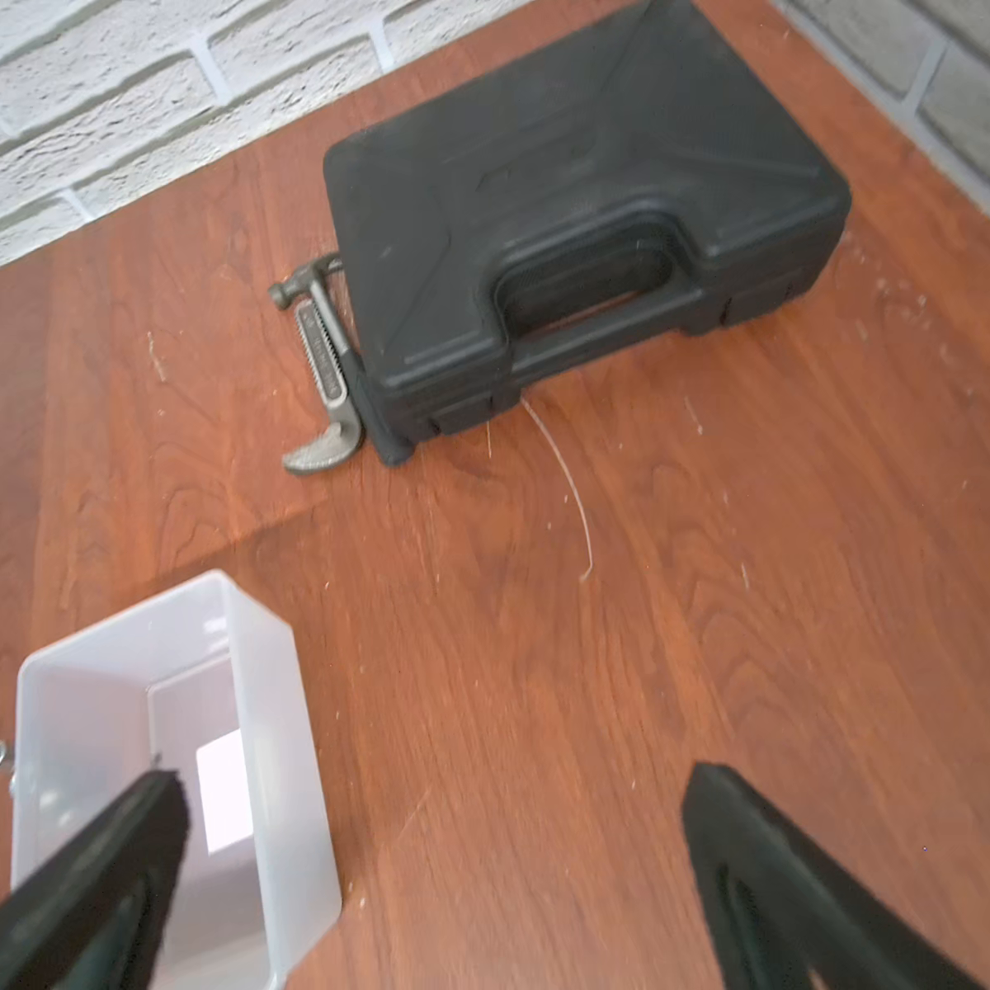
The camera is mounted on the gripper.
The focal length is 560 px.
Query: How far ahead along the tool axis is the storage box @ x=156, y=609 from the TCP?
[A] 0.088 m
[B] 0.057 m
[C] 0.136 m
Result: C
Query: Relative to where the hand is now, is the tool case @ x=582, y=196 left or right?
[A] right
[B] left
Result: A
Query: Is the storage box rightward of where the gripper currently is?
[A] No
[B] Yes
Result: A
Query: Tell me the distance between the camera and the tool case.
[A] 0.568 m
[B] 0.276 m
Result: B
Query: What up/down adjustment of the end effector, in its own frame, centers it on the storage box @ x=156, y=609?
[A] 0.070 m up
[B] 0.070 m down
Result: B
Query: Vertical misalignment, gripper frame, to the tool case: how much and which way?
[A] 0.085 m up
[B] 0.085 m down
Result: A
